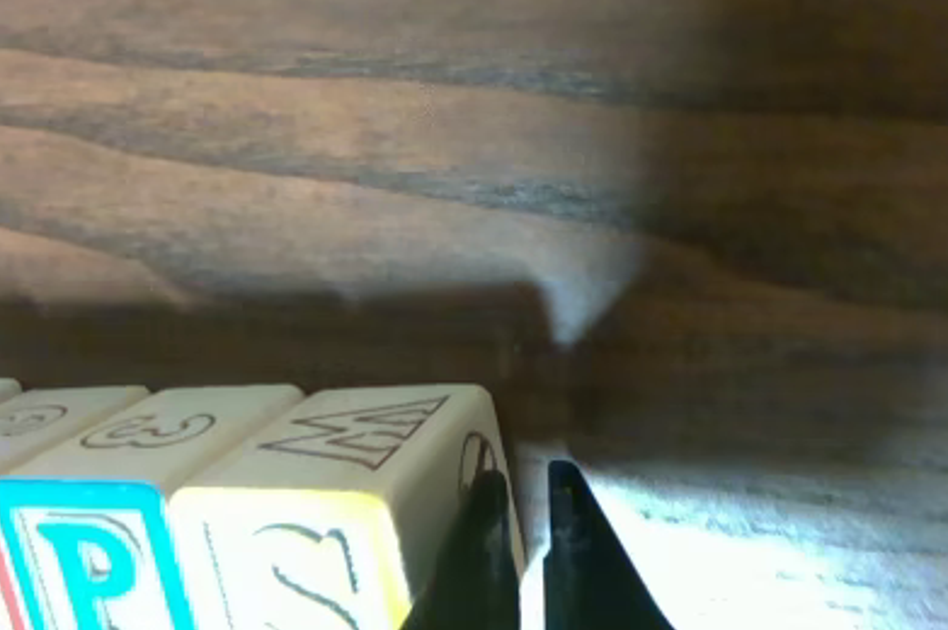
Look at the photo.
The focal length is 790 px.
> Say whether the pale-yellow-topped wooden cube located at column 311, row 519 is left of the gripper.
yep
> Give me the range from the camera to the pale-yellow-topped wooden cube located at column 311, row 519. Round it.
Around 0.08m.
